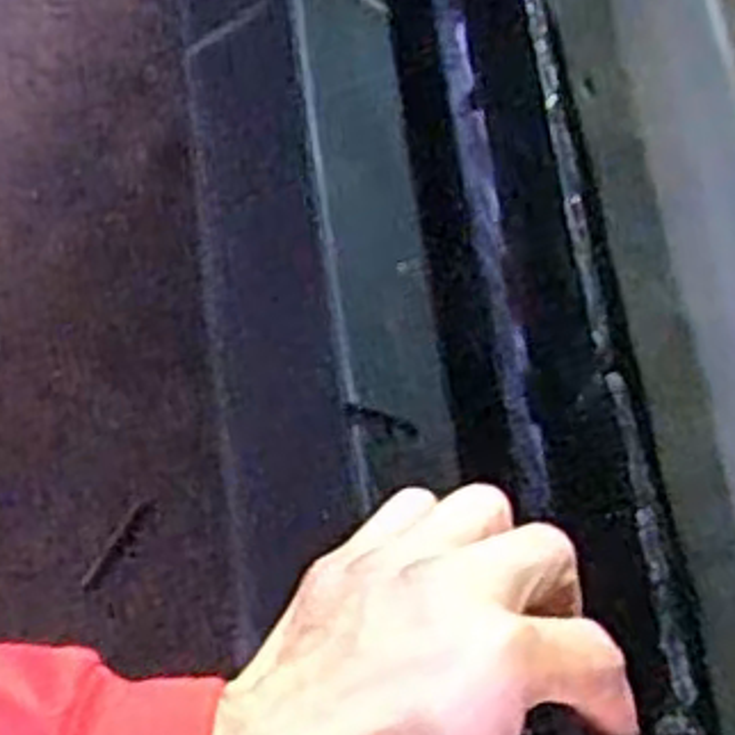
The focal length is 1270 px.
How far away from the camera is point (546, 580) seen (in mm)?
337

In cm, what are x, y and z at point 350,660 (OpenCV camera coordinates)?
(-0.4, 7.3, 31.1)

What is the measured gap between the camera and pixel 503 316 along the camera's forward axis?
1.539 feet

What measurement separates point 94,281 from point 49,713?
0.500 metres

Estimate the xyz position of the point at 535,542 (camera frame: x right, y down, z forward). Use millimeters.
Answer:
(46, 48, 344)

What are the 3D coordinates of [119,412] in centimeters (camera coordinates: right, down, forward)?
(-14.4, 2.6, 73.3)

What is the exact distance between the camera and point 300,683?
12.36 inches

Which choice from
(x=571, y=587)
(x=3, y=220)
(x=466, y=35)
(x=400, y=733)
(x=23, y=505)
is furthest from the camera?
(x=3, y=220)

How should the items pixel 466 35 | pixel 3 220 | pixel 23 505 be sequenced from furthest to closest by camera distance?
pixel 3 220, pixel 23 505, pixel 466 35

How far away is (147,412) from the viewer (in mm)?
733

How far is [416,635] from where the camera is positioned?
307 mm

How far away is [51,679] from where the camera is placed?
1.000ft

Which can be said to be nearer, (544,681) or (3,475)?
(544,681)

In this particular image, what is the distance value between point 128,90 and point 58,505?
286mm

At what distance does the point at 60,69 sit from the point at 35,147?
60 mm

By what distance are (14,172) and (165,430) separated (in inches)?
8.11

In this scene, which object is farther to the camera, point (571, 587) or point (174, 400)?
point (174, 400)

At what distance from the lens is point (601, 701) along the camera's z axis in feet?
1.095

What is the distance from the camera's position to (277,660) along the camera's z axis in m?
0.327

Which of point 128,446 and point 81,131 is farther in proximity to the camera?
point 81,131

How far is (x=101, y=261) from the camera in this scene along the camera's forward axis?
77.5 cm

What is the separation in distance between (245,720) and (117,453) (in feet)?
1.425

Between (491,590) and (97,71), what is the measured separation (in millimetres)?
614
